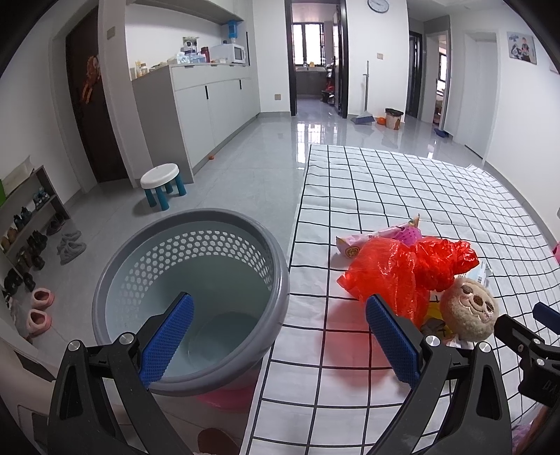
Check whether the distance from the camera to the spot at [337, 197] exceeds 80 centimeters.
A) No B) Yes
A) No
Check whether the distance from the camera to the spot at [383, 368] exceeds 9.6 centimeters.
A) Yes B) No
A) Yes
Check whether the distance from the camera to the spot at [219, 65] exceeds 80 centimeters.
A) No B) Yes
B) Yes
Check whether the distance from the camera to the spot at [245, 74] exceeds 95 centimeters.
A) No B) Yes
B) Yes
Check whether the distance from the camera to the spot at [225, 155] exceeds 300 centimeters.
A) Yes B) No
B) No
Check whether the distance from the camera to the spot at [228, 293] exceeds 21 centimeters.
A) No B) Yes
B) Yes
